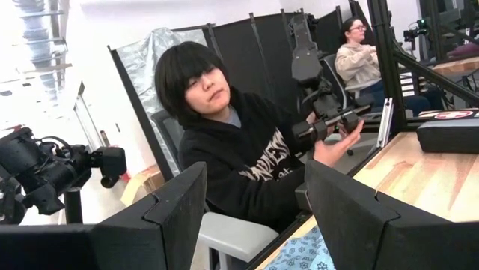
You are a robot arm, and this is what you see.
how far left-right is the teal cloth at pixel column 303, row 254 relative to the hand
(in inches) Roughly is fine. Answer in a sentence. To line the gripper up with the teal cloth, it needs to move 3 in to the right.
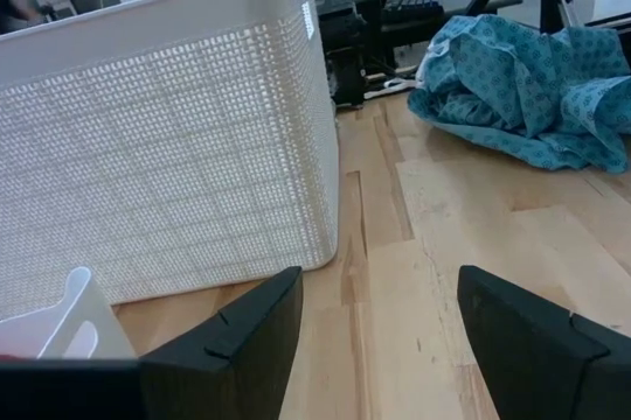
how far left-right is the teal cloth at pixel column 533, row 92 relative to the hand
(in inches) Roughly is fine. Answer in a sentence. To line the gripper up with the teal cloth, it needs to move 7 in to the right.
